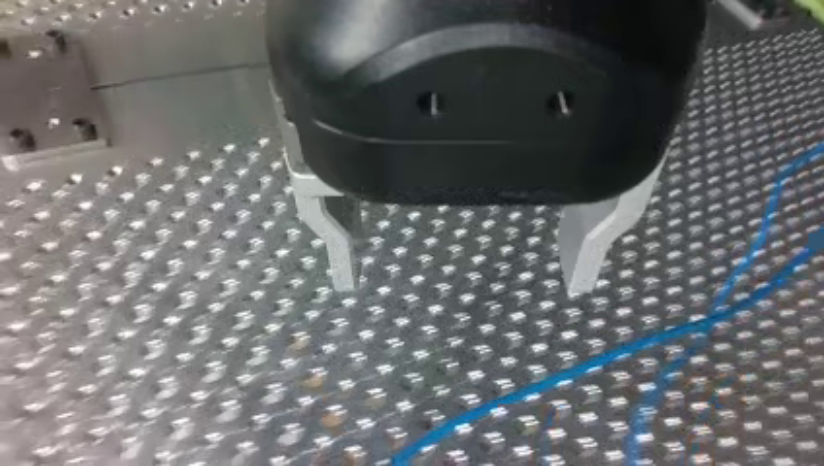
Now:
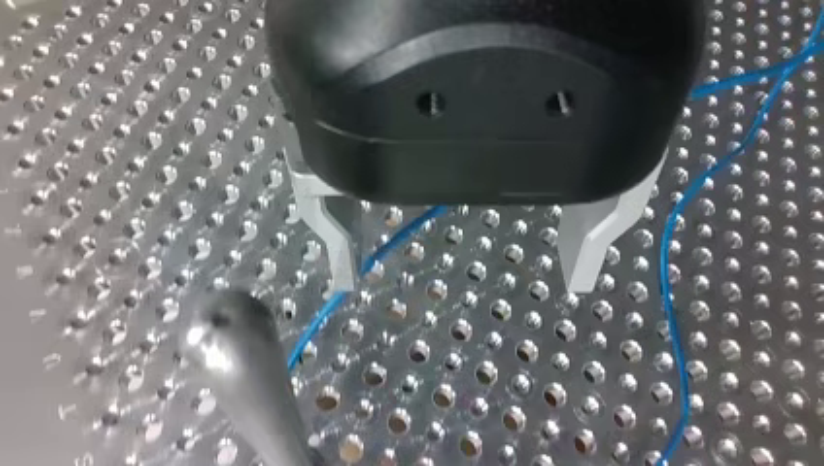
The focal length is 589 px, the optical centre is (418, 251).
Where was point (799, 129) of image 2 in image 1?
[751, 321]
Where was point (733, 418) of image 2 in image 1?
out of view
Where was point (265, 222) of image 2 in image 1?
[241, 403]
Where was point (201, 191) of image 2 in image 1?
[181, 367]
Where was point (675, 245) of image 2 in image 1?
[637, 439]
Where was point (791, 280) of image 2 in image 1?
out of view
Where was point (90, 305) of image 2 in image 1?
out of view
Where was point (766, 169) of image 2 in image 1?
[721, 362]
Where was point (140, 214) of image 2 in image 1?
[118, 391]
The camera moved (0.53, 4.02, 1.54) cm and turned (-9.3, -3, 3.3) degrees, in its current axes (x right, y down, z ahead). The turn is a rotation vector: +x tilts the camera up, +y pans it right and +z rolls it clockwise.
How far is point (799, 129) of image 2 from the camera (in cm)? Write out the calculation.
In image 1: (751, 321)
Lens distortion: small
With the camera's turn undone = (751, 321) rotated by (9.3, 3, -3.3) degrees = (793, 205)
Parallax in y = 205 - 129 = 76 px
Pixels from centre = 205 - 251 = -46 px
Depth = (focal length * move down - pixels from centre * move ahead) / parallax = (589 * 4.02 - (-46) * 1.54) / 76 = (2367.78 - (-70.84)) / 76 = 2438.62 / 76 = 32.1 cm
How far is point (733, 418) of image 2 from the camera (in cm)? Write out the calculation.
In image 1: out of view, so can't triangulate
Depth by eye: about 24.1 cm
